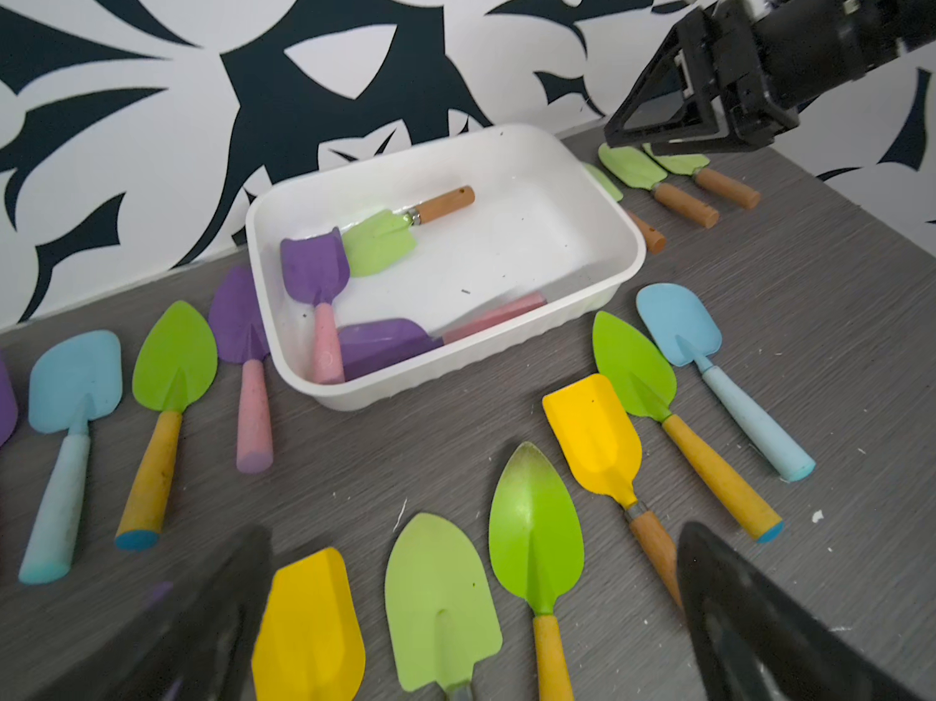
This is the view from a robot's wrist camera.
- The purple shovel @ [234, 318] would fall on which page of a book spread, right or left, if the image is printed mirrored?
A. right B. left
- A.
- Would a small pan to the left move the purple shovel closer to the edge of the picture?
A. yes B. no
- B.
